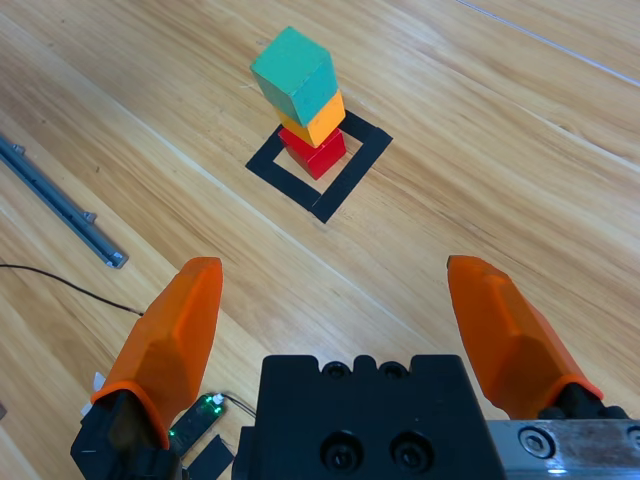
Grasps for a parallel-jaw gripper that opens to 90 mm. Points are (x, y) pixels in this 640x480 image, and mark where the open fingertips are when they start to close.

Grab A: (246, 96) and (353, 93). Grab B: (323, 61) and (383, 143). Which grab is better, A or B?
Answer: A

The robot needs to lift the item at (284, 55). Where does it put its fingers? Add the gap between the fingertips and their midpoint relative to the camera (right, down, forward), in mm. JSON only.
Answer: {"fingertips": [[245, 79], [354, 107]], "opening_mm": 90, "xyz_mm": [-16, -115, 288]}

